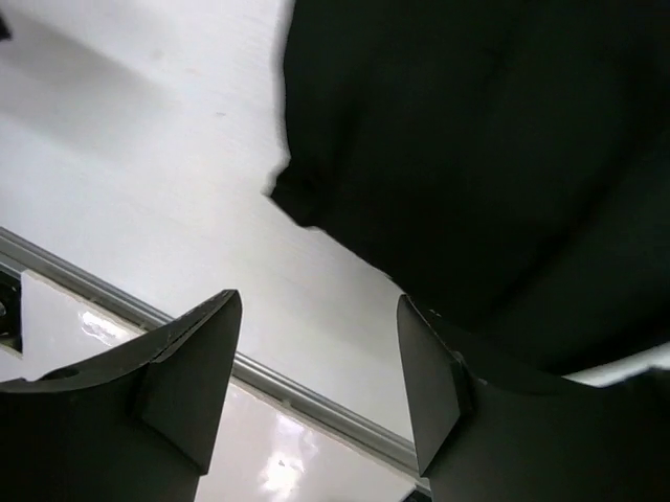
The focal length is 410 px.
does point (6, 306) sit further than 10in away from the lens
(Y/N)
Y

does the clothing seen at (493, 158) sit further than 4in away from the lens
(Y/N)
Y

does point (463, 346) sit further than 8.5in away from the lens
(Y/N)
N

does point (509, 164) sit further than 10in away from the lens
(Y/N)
N

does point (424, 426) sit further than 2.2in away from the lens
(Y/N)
Y

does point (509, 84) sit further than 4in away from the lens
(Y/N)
Y

